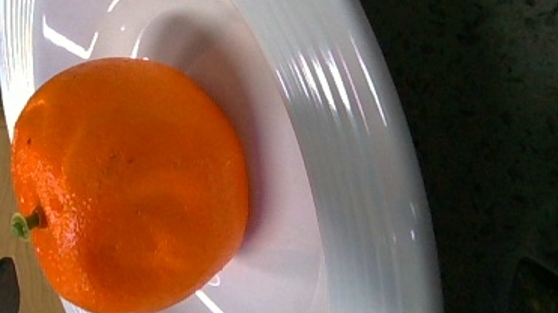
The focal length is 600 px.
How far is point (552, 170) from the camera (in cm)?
10.1
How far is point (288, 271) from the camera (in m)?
0.165
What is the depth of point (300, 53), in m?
0.100
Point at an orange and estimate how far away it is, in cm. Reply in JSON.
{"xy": [130, 176], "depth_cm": 14.7}
